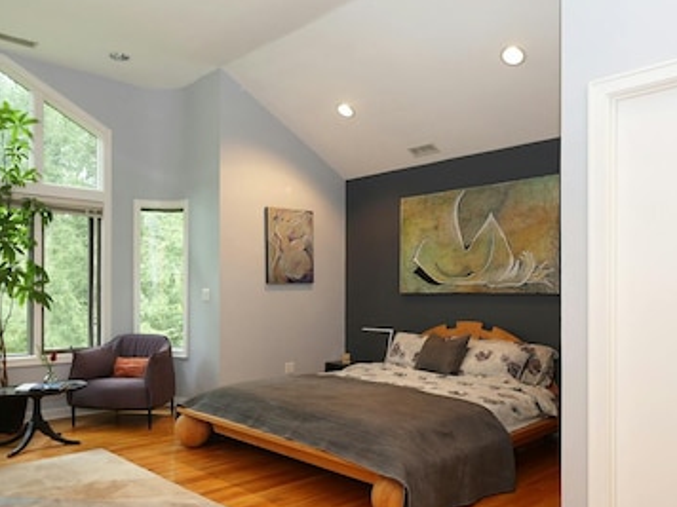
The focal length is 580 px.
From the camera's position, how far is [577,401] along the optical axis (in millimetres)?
2731

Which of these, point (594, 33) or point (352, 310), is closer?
point (594, 33)

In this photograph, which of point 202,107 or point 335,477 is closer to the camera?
point 335,477

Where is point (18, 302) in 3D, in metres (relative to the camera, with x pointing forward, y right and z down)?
(5.03, -2.87, 0.45)

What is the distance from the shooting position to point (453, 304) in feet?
18.5

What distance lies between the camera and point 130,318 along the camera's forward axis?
5.90 meters

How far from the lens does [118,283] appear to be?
19.2 feet

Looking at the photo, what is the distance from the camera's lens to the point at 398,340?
553 cm

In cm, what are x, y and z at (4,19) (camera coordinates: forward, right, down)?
(460, -265, -185)

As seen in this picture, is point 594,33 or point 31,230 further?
point 31,230

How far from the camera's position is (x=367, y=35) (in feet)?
15.5

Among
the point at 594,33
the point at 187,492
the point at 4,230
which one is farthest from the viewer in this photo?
the point at 4,230

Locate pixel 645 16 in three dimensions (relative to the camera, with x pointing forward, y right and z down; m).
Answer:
(2.65, 1.34, -1.03)

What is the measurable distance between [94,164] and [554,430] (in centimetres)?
491

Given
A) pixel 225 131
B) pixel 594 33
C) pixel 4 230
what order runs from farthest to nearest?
pixel 225 131, pixel 4 230, pixel 594 33

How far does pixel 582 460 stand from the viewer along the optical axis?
2.69 meters

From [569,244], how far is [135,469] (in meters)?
3.08

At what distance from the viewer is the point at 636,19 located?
2680 mm

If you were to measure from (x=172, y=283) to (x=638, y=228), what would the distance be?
461 centimetres

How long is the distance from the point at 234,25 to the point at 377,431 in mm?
3451

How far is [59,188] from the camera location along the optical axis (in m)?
5.52

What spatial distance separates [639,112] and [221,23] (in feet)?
10.8

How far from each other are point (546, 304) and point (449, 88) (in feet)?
6.53
